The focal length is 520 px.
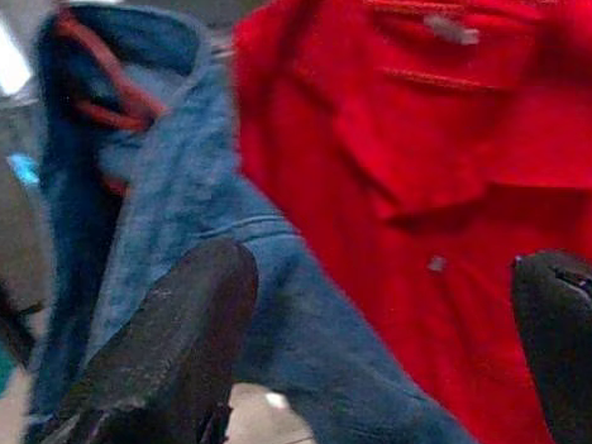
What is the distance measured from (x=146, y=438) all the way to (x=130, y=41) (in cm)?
29.2

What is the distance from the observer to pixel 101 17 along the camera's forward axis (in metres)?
0.30

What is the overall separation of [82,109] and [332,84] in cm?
17.4

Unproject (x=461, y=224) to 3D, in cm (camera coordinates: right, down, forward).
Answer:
(12.6, 0.2, 38.1)

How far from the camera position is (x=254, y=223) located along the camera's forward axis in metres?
0.25

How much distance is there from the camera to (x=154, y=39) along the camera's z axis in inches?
12.12

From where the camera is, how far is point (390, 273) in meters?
0.44

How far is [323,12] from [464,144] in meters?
0.14

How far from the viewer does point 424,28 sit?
0.34m

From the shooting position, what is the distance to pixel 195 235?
0.25 meters

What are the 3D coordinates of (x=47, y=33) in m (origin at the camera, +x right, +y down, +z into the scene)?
(-0.139, -0.106, 0.301)

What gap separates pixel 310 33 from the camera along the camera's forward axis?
1.273 feet

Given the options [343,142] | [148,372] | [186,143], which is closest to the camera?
[148,372]

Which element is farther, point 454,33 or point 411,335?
point 411,335

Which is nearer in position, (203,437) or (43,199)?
(203,437)

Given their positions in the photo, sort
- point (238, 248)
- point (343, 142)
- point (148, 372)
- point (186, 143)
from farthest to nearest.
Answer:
1. point (343, 142)
2. point (186, 143)
3. point (238, 248)
4. point (148, 372)

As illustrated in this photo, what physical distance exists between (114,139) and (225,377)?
0.954 ft

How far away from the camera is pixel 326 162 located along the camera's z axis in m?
0.43

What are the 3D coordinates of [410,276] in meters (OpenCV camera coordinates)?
(0.099, 0.047, 0.433)

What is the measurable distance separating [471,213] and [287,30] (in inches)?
7.69

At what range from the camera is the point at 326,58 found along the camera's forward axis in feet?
1.27

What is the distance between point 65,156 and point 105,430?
298 mm

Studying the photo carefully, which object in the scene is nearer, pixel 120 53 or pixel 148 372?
pixel 148 372
